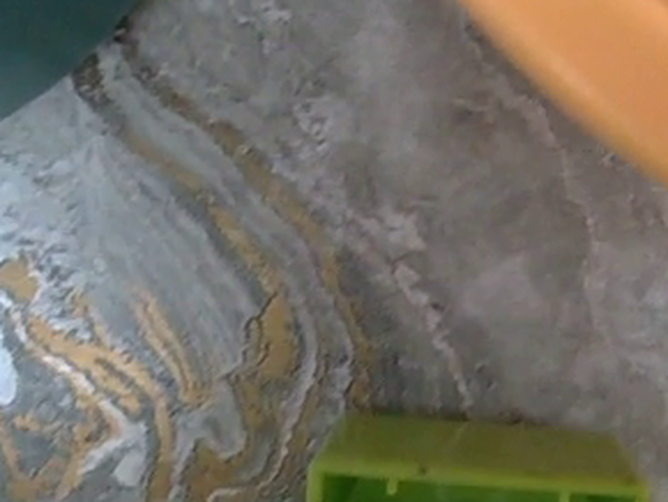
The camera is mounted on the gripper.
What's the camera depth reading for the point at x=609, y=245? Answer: 4.0 inches
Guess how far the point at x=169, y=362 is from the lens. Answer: 4.3 inches
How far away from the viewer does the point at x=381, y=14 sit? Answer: 4.1 inches
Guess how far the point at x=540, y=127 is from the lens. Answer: 4.0 inches
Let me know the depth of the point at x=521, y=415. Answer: 4.1 inches
